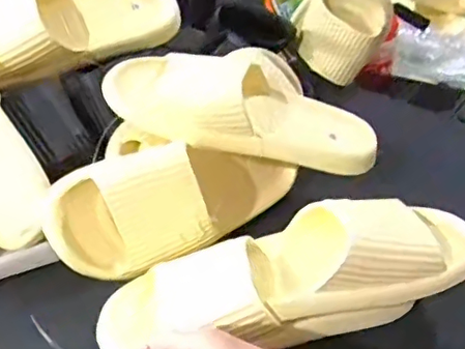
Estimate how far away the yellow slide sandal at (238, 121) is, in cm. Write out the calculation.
Endpoints: (103, 81), (376, 134)
True size ≈ 25.9 cm
Size in pixels = √((376 - 103)² + (134 - 81)²) = 278 px
Focal length ≈ 600 px
Depth = focal length × true size / size in pixels = 600 × 25.9 / 278 = 55.9 cm
